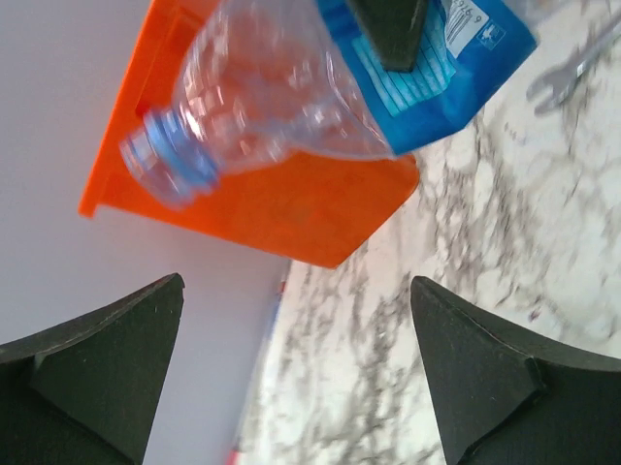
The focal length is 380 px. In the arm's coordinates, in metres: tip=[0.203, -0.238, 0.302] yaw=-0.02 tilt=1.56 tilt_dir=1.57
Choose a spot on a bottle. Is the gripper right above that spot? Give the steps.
Bottle: pixel (266, 87)
Where the gripper would land: (597, 407)
Gap right in the picture ≈ 0.026 m, ignoring height (the point only appears left of the landing spot because of the viewpoint)
Gap up in the picture ≈ 0.071 m
Picture right, in the arm's axes = (cos(yaw), sin(yaw)) = (cos(-0.02), sin(-0.02)) = (1.000, -0.020)
Picture up, in the arm's axes = (-sin(yaw), cos(yaw)) = (0.020, 1.000)
Move = gap right × picture right + gap up × picture up = 0.026 × (1.000, -0.020) + 0.071 × (0.020, 1.000) = (0.027, 0.070) m
Target = tip + move = (0.203, -0.238) + (0.027, 0.070) = (0.230, -0.168) m
Length of the move = √(0.027² + 0.070²) = 0.075 m
Lined up (within 0.02 m)? 0.075 ≥ 0.02, so no
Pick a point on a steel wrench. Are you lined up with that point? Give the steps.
Steel wrench: pixel (561, 77)
Where the gripper would land: (597, 407)
Gap right in the picture ≈ 0.109 m, ignoring height (the point only appears left of the landing spot because of the viewpoint)
Gap up in the picture ≈ 0.318 m
Picture right, in the arm's axes = (cos(yaw), sin(yaw)) = (cos(-0.02), sin(-0.02)) = (1.000, -0.020)
Picture up, in the arm's axes = (-sin(yaw), cos(yaw)) = (0.020, 1.000)
Move = gap right × picture right + gap up × picture up = 0.109 × (1.000, -0.020) + 0.318 × (0.020, 1.000) = (0.115, 0.316) m
Target = tip + move = (0.203, -0.238) + (0.115, 0.316) = (0.318, 0.078) m
Length of the move = √(0.115² + 0.316²) = 0.336 m
Lined up (within 0.02 m)? 0.336 ≥ 0.02, so no
